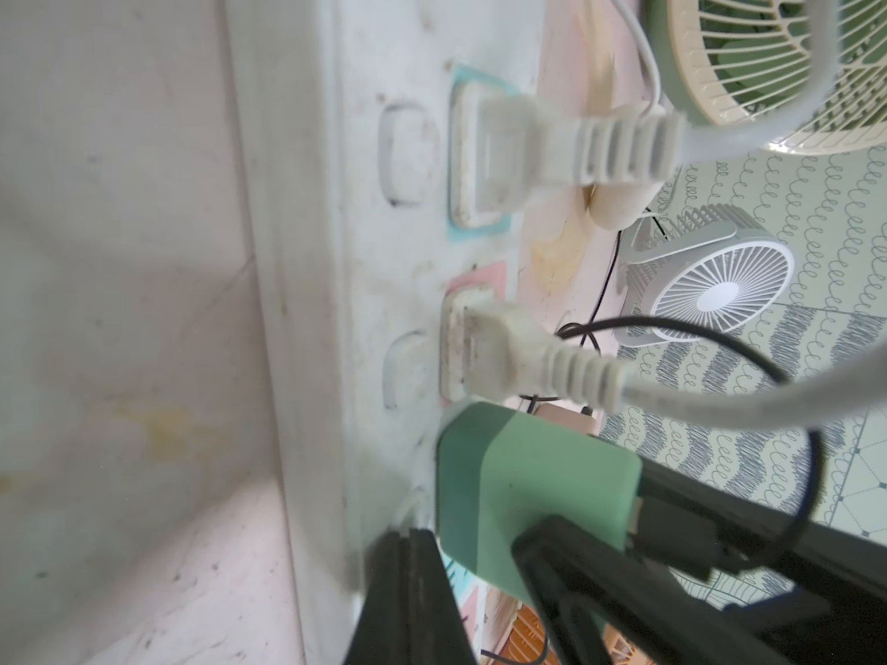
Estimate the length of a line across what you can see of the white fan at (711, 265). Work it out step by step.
Actual size ≈ 16.6 cm
Opposite edges: (623, 250), (790, 279)
Apparent size = √((790 − 623)² + (279 − 250)²) = 169 px
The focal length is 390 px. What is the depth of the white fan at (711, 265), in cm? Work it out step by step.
Depth = focal length × actual size / apparent size = 390 × 16.6 / 169 = 38.3 cm
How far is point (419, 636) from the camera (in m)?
0.065
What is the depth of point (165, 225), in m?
0.065
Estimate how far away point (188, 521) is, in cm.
8.1
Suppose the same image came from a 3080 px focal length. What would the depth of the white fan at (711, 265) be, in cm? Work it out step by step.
Depth = focal length × actual size / apparent size = 3080 × 16.6 / 169 = 302.5 cm
